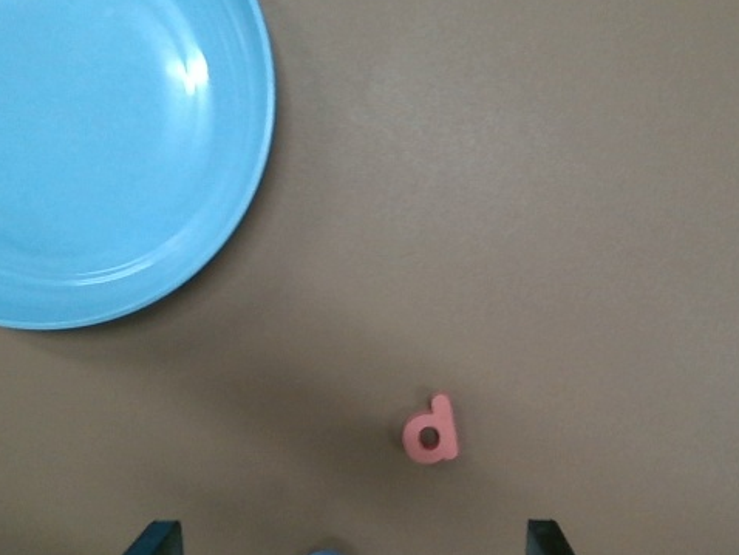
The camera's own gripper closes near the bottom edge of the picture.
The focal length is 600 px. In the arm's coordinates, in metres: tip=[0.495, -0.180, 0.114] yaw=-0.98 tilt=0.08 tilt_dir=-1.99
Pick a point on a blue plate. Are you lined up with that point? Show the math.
Blue plate: at (84, 73)
Going straight down, the gripper lands at: (361, 398)
Error right in the picture ≈ -0.116 m
Error up in the picture ≈ 0.151 m
Picture right, in the arm's axes = (cos(yaw), sin(yaw)) = (cos(-0.98), sin(-0.98)) = (0.557, -0.830)
Picture up, in the arm's axes = (-sin(yaw), cos(yaw)) = (0.830, 0.557)
Move = error right × picture right + error up × picture up = -0.116 × (0.557, -0.830) + 0.151 × (0.830, 0.557) = (0.061, 0.180) m
New position = tip + move = (0.495, -0.180) + (0.061, 0.180) = (0.556, 0.000) m
Distance to move = √(0.061² + 0.180²) = 0.190 m
Lined up (within 0.02 m)? 0.190 ≥ 0.02, so no
